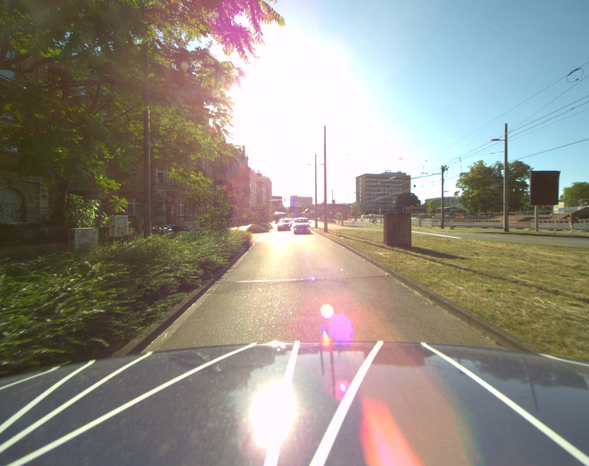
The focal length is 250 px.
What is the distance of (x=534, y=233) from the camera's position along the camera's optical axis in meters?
22.3

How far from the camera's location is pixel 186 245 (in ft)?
25.9

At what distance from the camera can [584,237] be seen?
18531mm

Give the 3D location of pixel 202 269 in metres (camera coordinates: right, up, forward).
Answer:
(-2.27, -0.87, 6.15)

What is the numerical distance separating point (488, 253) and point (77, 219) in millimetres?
18676

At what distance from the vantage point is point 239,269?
819 cm

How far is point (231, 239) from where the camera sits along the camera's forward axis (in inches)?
381

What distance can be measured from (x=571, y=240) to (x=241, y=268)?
80.2ft

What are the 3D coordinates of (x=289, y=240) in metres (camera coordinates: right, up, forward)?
(-0.31, -0.51, 16.91)

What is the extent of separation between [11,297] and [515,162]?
105071 mm

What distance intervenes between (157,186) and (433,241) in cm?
3044

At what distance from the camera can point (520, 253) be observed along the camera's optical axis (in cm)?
1111

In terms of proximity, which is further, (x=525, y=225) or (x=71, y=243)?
(x=525, y=225)

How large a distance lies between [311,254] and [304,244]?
2.82 m

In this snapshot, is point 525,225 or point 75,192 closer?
point 75,192

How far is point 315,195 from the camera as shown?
32295mm

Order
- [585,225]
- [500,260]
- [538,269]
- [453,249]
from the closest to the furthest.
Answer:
[538,269] → [500,260] → [453,249] → [585,225]

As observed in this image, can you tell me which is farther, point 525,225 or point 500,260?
point 525,225

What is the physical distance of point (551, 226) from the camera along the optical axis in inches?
1140

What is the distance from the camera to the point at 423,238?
1982 centimetres

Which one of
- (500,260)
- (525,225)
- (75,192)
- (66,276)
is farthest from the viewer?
(525,225)

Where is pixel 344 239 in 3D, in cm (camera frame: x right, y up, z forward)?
(353, -46, 1737)

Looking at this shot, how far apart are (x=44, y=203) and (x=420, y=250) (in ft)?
71.7
